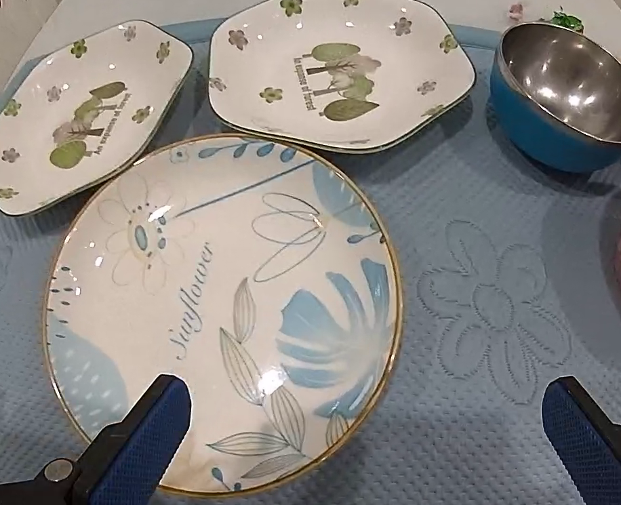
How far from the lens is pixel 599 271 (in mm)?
229

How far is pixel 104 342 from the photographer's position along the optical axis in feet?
0.73

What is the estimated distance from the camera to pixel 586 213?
0.809 feet

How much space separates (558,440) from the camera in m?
0.09

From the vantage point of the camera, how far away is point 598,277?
227 mm

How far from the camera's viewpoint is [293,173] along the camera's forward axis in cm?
25.3

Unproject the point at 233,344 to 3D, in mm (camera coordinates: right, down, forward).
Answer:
(-44, 51, 228)

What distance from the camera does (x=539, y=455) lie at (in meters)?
0.19

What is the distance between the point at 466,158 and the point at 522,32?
110 millimetres

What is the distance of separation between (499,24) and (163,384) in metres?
0.43

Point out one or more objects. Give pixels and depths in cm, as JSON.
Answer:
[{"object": "round plate", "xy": [223, 316], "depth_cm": 23.5}, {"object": "mat", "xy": [494, 323], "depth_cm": 22.3}]

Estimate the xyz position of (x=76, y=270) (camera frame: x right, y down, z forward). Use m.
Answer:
(-0.147, 0.010, 0.232)

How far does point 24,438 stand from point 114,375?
95mm

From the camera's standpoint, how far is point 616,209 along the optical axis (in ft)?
0.81

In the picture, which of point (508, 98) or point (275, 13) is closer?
point (508, 98)

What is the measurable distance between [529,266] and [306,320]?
142 millimetres

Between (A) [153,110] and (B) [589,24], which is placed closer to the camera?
(A) [153,110]

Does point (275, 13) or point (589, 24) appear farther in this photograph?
point (589, 24)
